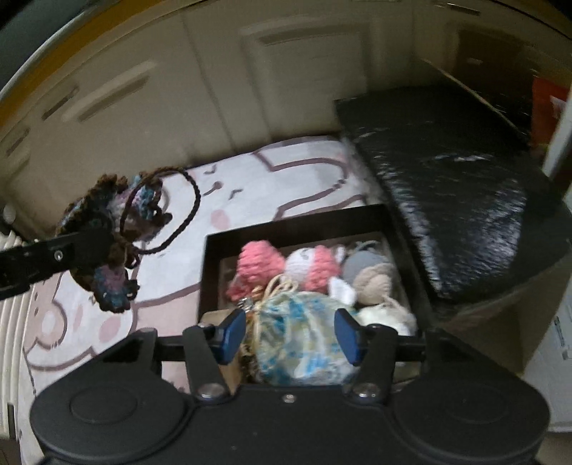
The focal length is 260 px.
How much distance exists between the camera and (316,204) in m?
0.365

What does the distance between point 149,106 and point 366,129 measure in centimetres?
34.6

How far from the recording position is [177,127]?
399 mm

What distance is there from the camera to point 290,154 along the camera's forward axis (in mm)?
433

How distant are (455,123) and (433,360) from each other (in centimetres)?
36.4

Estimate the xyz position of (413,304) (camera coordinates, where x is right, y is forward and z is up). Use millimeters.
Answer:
(113, 225, -51)

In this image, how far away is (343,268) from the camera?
0.263m

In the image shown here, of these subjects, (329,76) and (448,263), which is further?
(329,76)

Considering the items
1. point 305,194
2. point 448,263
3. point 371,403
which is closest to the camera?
point 371,403

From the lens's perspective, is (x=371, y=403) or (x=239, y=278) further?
(x=239, y=278)

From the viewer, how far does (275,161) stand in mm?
428

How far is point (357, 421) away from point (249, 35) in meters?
0.428

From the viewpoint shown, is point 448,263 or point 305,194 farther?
point 305,194

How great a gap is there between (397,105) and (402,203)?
19.6 centimetres

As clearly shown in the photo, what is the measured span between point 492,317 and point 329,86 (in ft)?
1.544

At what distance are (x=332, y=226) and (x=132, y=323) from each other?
0.286 m

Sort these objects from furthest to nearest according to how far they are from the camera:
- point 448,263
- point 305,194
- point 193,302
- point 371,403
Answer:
point 305,194, point 193,302, point 448,263, point 371,403

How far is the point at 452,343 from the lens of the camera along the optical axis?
0.240 feet

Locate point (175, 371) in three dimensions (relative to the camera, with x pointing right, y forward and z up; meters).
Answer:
(-0.130, 0.257, -0.136)

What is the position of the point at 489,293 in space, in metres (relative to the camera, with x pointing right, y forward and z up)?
(0.180, 0.192, -0.040)

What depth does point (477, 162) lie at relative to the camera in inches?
9.85

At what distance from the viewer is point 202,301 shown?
0.770ft

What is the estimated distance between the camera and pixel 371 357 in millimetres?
71
